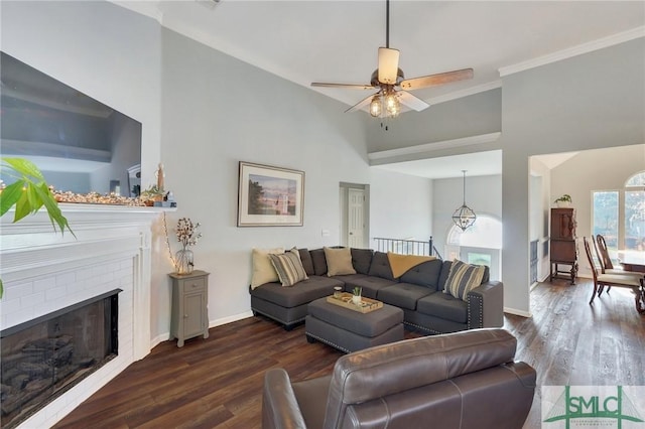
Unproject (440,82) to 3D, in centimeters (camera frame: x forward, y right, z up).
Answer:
(268, 108, 121)

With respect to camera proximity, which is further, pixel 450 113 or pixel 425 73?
pixel 450 113

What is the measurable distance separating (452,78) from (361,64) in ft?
6.62

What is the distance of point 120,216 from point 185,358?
156cm

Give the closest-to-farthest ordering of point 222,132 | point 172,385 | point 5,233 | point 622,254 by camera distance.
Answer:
point 5,233, point 172,385, point 222,132, point 622,254

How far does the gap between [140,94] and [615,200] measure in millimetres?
9124

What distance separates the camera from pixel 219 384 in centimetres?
251

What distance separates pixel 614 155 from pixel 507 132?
424cm

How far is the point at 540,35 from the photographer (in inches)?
140

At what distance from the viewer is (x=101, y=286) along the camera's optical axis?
2467 mm

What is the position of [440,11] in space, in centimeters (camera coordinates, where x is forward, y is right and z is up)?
(313, 127, 217)

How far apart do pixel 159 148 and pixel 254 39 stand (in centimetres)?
183

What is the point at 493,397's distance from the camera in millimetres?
1029

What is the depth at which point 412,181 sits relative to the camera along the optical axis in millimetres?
7793

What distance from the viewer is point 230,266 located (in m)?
3.99

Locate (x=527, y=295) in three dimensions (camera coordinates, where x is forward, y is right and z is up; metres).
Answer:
(4.21, 2.95, -1.17)

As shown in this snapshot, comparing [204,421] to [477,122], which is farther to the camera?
[477,122]

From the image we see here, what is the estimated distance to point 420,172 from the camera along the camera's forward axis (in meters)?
7.22

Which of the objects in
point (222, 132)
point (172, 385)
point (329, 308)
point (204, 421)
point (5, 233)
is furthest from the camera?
point (222, 132)

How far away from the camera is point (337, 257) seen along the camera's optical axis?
189 inches

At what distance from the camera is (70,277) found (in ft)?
7.12

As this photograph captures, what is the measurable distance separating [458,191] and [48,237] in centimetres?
855

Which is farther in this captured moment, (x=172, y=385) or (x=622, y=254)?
(x=622, y=254)
